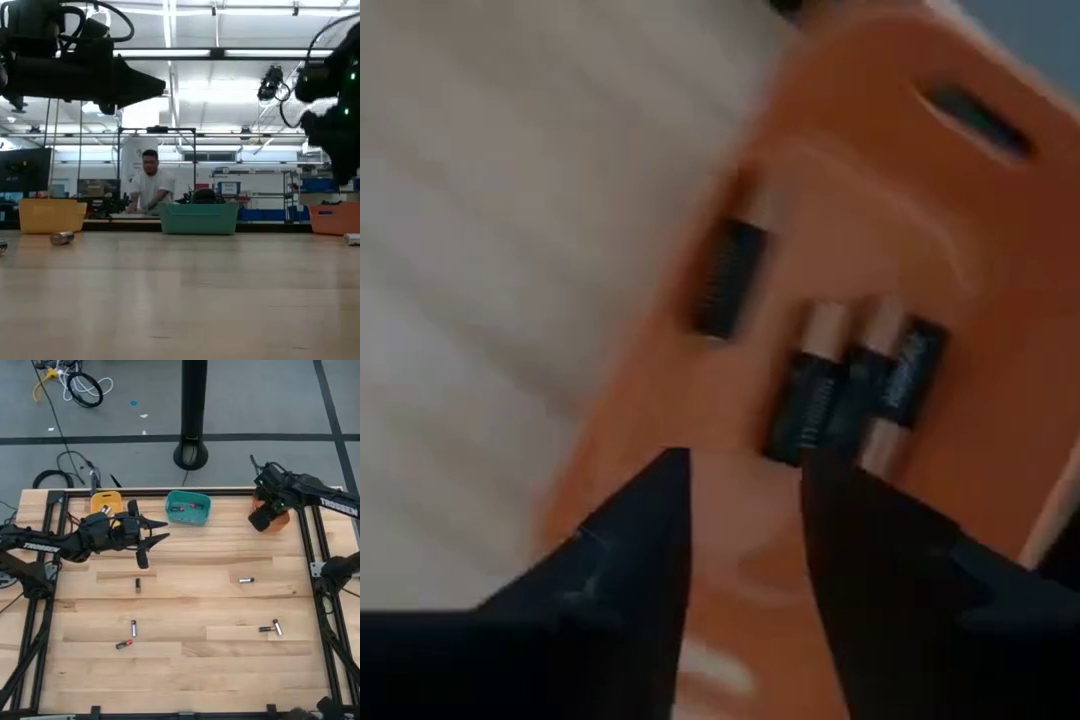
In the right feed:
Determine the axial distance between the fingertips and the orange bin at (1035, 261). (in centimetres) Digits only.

8.1

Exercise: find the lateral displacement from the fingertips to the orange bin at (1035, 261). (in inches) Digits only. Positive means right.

3.4

